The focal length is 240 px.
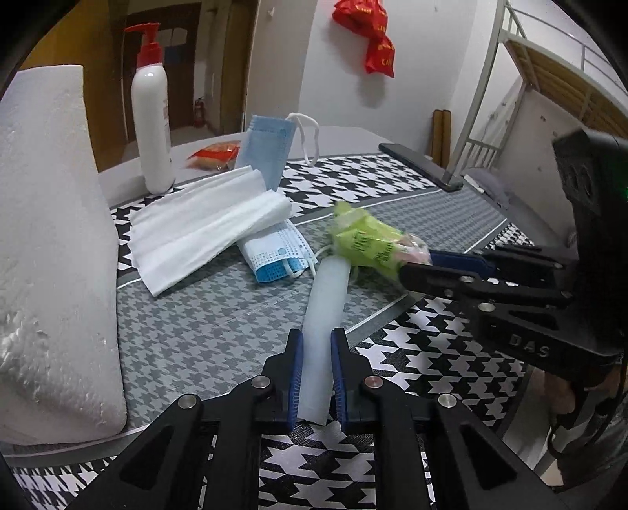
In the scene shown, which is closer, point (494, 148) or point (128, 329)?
point (128, 329)

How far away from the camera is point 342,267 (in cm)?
16.5

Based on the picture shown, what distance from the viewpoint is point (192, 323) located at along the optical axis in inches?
5.13

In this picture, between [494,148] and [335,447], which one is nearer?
[335,447]

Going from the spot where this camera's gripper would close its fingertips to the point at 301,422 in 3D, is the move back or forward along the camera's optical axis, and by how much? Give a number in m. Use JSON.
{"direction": "back", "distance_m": 0.026}

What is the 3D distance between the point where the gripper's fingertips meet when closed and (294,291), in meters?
0.038

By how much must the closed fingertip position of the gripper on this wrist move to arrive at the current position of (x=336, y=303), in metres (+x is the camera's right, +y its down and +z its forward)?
(0.013, -0.016, 0.016)

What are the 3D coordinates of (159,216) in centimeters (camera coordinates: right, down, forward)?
(-12.0, -4.3, 15.4)

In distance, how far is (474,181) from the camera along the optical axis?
1151 mm

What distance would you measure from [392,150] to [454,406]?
42.4 centimetres

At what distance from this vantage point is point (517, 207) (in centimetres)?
117.1

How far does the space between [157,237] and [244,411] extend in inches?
5.67

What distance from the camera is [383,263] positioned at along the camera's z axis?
0.155 m

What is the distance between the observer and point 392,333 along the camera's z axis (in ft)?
0.483

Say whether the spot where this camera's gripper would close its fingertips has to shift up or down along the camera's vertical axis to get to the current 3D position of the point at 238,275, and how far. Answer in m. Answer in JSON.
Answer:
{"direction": "up", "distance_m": 0.033}

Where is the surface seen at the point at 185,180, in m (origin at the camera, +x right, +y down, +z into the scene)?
(-0.152, -0.108, 0.238)

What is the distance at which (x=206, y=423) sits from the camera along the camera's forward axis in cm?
6.1

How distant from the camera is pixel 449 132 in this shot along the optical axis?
66.50 inches

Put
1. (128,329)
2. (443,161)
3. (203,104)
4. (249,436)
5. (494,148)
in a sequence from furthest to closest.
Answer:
(203,104) → (443,161) → (494,148) → (128,329) → (249,436)

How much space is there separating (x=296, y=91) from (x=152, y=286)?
4.277 feet

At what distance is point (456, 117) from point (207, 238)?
244.9cm

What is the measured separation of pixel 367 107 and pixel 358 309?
5.143 ft

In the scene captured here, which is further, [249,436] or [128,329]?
[128,329]

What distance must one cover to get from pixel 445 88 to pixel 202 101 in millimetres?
2966

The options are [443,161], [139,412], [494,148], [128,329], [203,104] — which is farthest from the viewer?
[203,104]

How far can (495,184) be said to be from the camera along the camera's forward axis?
1.139 m

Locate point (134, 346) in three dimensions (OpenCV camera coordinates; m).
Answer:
(-0.109, 0.045, 0.111)
